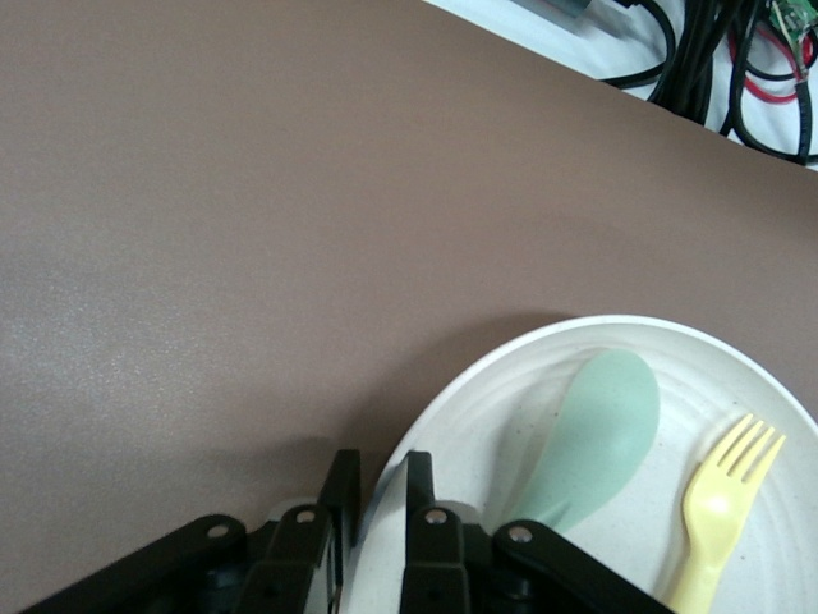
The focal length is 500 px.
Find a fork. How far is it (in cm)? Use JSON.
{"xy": [725, 482], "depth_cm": 19.0}
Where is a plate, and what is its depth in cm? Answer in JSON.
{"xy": [478, 429], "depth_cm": 17.5}
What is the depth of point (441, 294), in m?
0.189
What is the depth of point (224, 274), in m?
0.172
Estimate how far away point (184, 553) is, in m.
0.103
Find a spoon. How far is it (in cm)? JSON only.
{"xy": [601, 438], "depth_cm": 17.7}
